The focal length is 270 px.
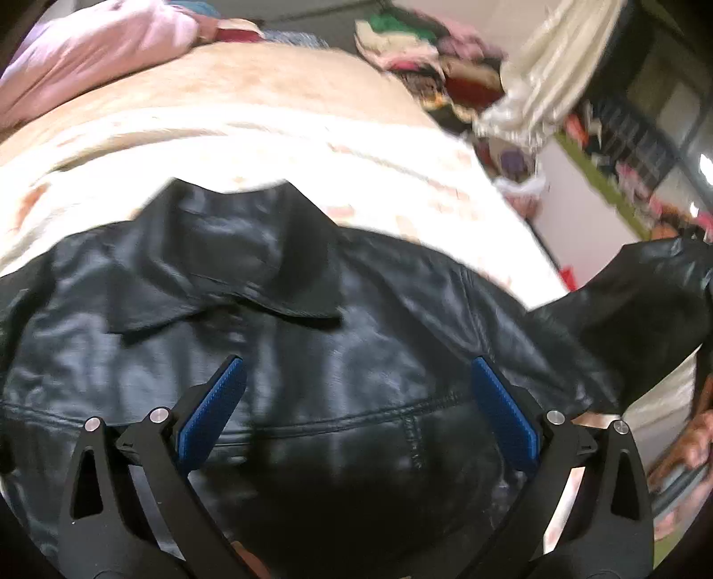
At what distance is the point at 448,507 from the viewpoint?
0.142 meters

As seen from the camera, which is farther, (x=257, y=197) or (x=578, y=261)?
(x=578, y=261)

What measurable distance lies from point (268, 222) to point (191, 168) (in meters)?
0.151

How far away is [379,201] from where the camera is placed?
337 millimetres

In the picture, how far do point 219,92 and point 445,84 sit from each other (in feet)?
4.053

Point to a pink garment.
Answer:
[89, 58]

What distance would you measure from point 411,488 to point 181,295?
0.212 meters

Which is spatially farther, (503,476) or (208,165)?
(208,165)

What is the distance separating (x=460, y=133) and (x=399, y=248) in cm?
144.7

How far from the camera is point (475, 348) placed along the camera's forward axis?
0.222 metres

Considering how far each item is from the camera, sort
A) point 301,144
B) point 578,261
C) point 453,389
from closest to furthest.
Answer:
point 453,389
point 301,144
point 578,261

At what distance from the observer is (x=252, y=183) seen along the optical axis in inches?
11.03

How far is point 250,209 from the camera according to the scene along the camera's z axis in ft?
0.778

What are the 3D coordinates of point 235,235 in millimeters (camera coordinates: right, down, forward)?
(-104, -41, 217)

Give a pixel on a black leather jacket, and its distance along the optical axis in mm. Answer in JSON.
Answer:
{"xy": [312, 347], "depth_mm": 184}

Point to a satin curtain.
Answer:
[557,75]

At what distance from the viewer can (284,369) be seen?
0.554 ft

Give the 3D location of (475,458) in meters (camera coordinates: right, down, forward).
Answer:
(0.091, 0.133, 0.163)

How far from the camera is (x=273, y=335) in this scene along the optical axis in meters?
0.178

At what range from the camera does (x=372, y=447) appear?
0.523 ft
